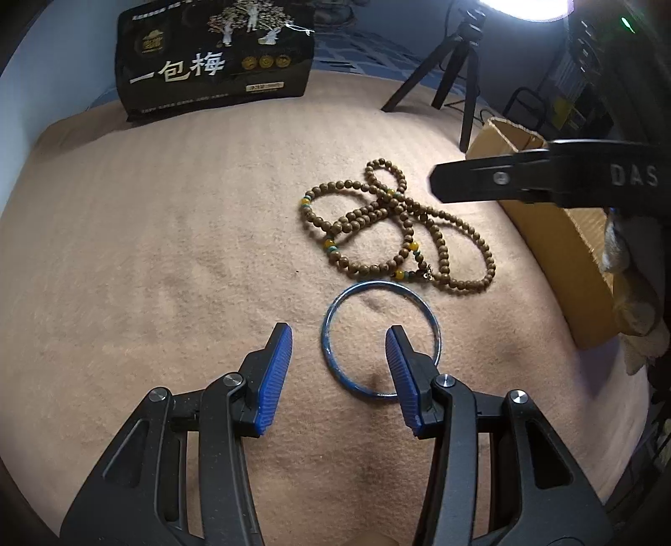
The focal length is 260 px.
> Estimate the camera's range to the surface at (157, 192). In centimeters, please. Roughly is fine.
16 centimeters
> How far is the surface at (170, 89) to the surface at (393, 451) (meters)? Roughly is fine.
0.37 meters
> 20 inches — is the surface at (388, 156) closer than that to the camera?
yes
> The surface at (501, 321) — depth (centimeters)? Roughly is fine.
16 centimeters
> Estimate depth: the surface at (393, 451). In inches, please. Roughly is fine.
4 inches
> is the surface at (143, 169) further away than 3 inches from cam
yes
